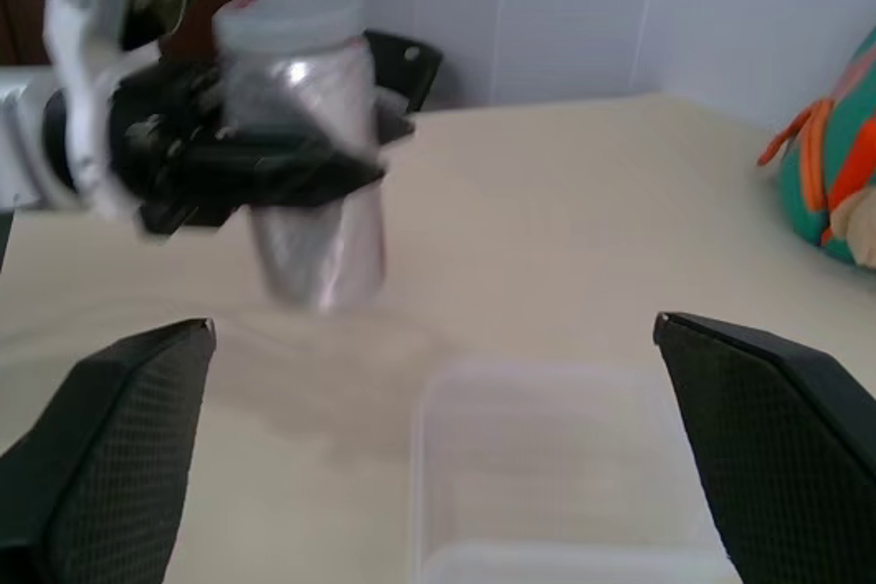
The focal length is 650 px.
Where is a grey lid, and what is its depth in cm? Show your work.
Pixel: (288, 33)
Edges: (215, 29), (362, 18)
Apparent size = √((362 - 215)² + (29 - 18)²) = 147 px
Actual size ≈ 4.9 cm
Depth = focal length × actual size / apparent size = 650 × 4.9 / 147 = 21.7 cm
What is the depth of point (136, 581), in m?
0.07
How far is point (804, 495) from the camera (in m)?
0.07
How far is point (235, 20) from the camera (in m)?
0.21
